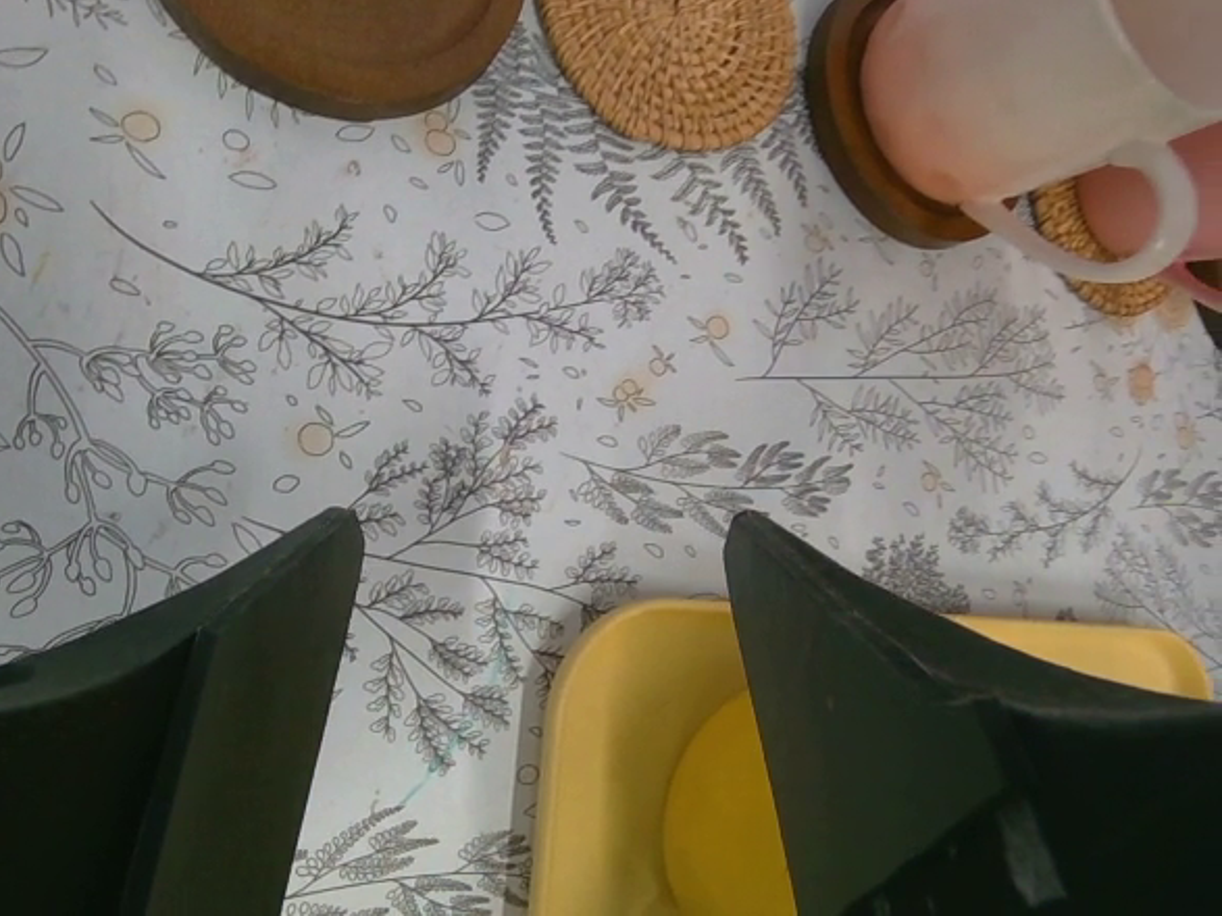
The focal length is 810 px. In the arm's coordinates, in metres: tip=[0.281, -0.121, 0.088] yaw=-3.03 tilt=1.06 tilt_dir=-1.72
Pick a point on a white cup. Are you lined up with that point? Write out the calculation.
White cup: pixel (1048, 57)
Going straight down, the gripper lands at: (421, 530)
Error right in the picture ≈ 0.157 m
Error up in the picture ≈ 0.134 m
Picture right, in the arm's axes = (cos(yaw), sin(yaw)) = (cos(-3.03), sin(-3.03)) = (-0.994, -0.111)
Picture up, in the arm's axes = (-sin(yaw), cos(yaw)) = (0.111, -0.994)
Move = error right * picture right + error up * picture up = 0.157 * (-0.994, -0.111) + 0.134 * (0.111, -0.994) = (-0.141, -0.151) m
Target = tip + move = (0.281, -0.121) + (-0.141, -0.151) = (0.140, -0.272) m
Length of the move = sqrt((-0.141)^2 + (-0.151)^2) = 0.207 m
Lined up (within 0.02 m)? 0.207 >= 0.02, so no
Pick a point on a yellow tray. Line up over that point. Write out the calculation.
Yellow tray: pixel (654, 667)
Going straight down, the gripper lands at: (421, 530)
Error right in the picture ≈ 0.071 m
Error up in the picture ≈ -0.040 m
Picture right, in the arm's axes = (cos(yaw), sin(yaw)) = (cos(-3.03), sin(-3.03)) = (-0.994, -0.111)
Picture up, in the arm's axes = (-sin(yaw), cos(yaw)) = (0.111, -0.994)
Move = error right * picture right + error up * picture up = 0.071 * (-0.994, -0.111) + (-0.040) * (0.111, -0.994) = (-0.075, 0.032) m
Target = tip + move = (0.281, -0.121) + (-0.075, 0.032) = (0.206, -0.089) m
Length of the move = sqrt((-0.075)^2 + 0.032^2) = 0.082 m
Lined up to begin with (within 0.02 m)? 0.082 >= 0.02, so no
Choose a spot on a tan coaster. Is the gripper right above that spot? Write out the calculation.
Tan coaster: pixel (669, 19)
Going straight down, the gripper lands at: (421, 530)
Error right in the picture ≈ 0.077 m
Error up in the picture ≈ 0.167 m
Picture right, in the arm's axes = (cos(yaw), sin(yaw)) = (cos(-3.03), sin(-3.03)) = (-0.994, -0.111)
Picture up, in the arm's axes = (-sin(yaw), cos(yaw)) = (0.111, -0.994)
Move = error right * picture right + error up * picture up = 0.077 * (-0.994, -0.111) + 0.167 * (0.111, -0.994) = (-0.058, -0.175) m
Target = tip + move = (0.281, -0.121) + (-0.058, -0.175) = (0.223, -0.296) m
Length of the move = sqrt((-0.058)^2 + (-0.175)^2) = 0.184 m
Lined up (within 0.02 m)? 0.184 >= 0.02, so no
